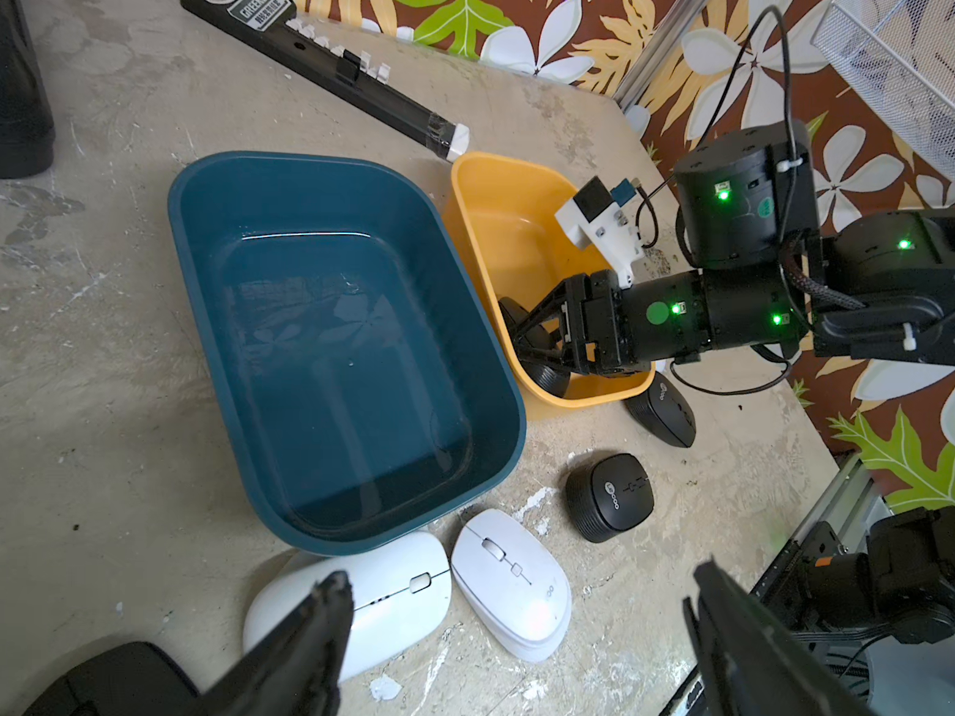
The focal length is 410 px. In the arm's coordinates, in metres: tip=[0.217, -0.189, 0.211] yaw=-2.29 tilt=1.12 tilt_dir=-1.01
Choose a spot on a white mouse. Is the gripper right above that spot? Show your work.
White mouse: at (387, 591)
Where the gripper would land: (371, 622)
Offset right in the image ≈ 0.006 m
Offset up in the image ≈ 0.014 m
Image right, in the arm's axes = (cos(yaw), sin(yaw)) = (cos(-2.29), sin(-2.29)) = (-0.659, -0.752)
Image up, in the arm's axes = (-sin(yaw), cos(yaw)) = (0.752, -0.659)
Move = offset right × image right + offset up × image up = 0.006 × (-0.659, -0.752) + 0.014 × (0.752, -0.659) = (0.007, -0.014) m
Target = tip + move = (0.217, -0.189) + (0.007, -0.014) = (0.224, -0.203) m
Distance to move = √(0.007² + (-0.014)²) = 0.016 m
Lined up (within 0.02 m)? 0.016 < 0.02, so yes
